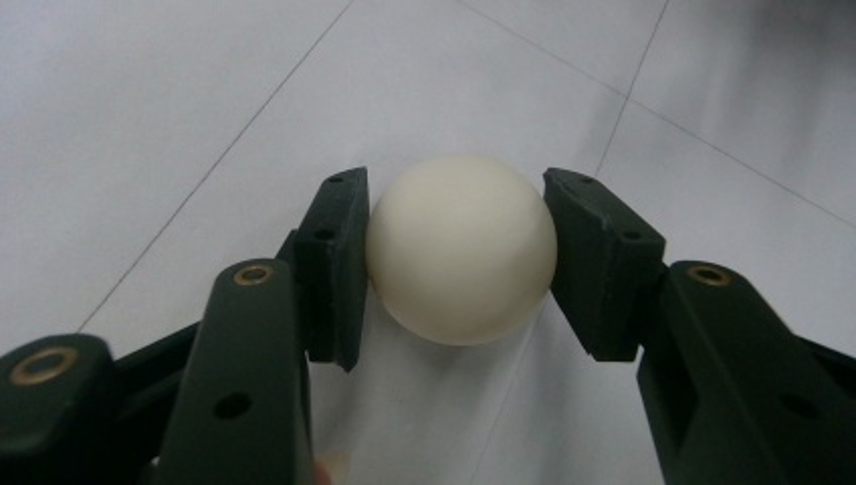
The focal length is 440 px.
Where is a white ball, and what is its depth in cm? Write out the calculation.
Pixel: (459, 247)
Opposite edges: (366, 250), (556, 250)
Size in pixels = 556 - 366 = 190 px
Real size ~ 4.1 cm
Distance from the camera = focal length * real size / size in pixels = 440 * 4.1 / 190 = 9.5 cm
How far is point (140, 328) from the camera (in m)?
0.10
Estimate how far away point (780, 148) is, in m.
0.15
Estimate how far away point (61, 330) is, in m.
0.09
